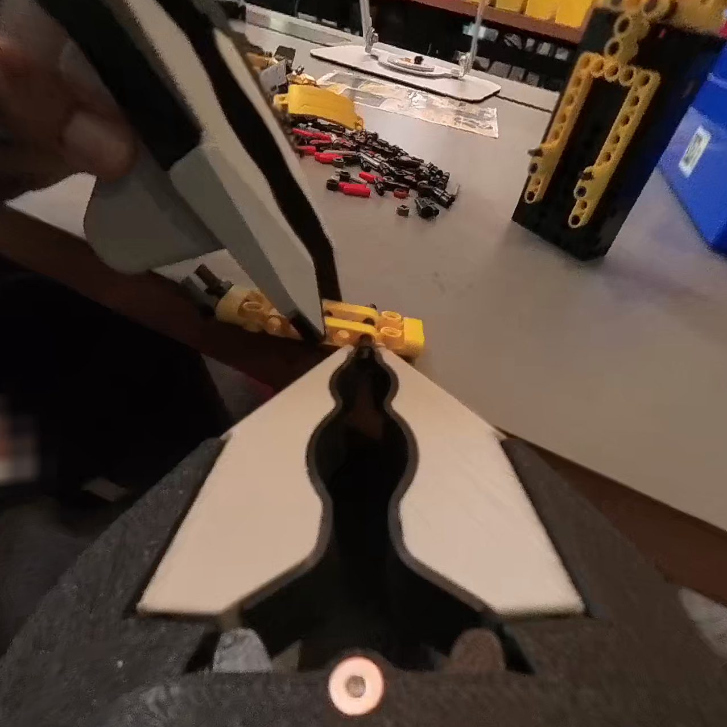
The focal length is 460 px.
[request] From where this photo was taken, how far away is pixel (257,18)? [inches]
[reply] 30.0 inches
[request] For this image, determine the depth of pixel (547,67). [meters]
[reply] 1.687 meters
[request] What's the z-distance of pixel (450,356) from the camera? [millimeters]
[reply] 176 millimeters
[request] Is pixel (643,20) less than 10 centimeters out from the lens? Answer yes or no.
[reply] no
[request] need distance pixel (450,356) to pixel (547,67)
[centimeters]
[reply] 192.6 centimeters
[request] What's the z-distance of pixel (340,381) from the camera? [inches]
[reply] 4.6 inches
